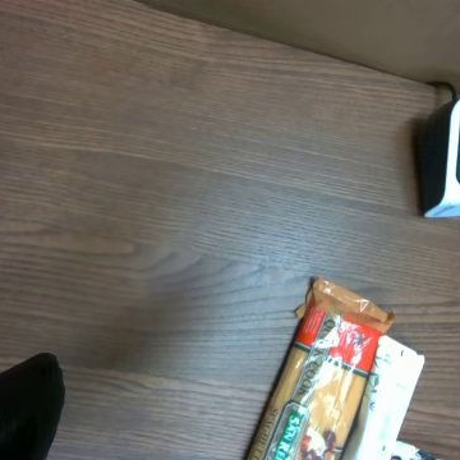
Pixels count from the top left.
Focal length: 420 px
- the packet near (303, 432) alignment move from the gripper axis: right: 1.0 inches and down: 10.9 inches
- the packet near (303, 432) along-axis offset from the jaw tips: 7.9 inches
